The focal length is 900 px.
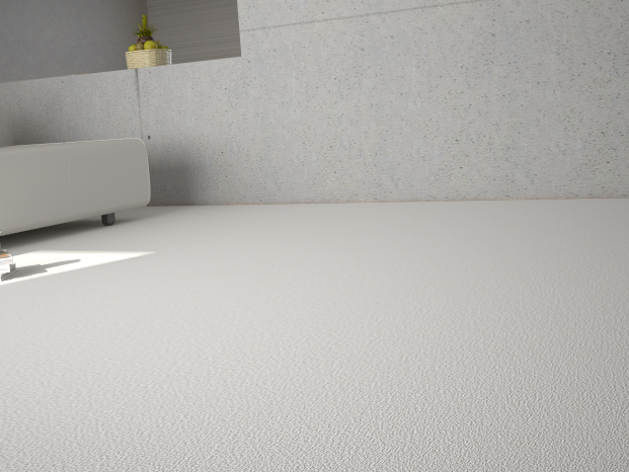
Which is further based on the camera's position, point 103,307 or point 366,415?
point 103,307

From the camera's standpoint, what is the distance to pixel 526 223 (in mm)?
4272

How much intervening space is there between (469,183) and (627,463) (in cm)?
388

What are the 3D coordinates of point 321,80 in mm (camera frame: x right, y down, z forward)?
(43, -1004, 5749)

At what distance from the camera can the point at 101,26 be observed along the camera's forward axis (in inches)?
429

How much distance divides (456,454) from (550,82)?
3.71m

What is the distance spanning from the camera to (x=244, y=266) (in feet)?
12.4

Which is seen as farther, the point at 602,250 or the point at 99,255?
the point at 99,255

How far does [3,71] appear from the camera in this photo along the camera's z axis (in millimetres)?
9698

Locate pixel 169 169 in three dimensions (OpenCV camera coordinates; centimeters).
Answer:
(-104, -48, 651)

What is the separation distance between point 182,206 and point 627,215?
3285 mm

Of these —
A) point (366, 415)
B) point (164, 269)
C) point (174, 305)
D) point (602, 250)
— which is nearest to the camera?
point (366, 415)

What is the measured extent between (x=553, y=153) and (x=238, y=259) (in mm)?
2092

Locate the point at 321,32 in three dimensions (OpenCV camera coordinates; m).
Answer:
(0.04, -1.31, 5.69)

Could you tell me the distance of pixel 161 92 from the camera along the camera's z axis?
6.44m

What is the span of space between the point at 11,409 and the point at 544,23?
3.76 m

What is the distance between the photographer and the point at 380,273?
11.0 ft

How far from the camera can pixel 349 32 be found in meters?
5.58

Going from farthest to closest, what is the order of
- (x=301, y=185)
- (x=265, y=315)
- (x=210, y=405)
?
(x=301, y=185) > (x=265, y=315) > (x=210, y=405)

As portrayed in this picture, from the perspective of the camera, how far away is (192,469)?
67.9 inches

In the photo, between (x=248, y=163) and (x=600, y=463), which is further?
(x=248, y=163)

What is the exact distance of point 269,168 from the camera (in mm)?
6070

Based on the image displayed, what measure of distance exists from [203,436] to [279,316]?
98 cm
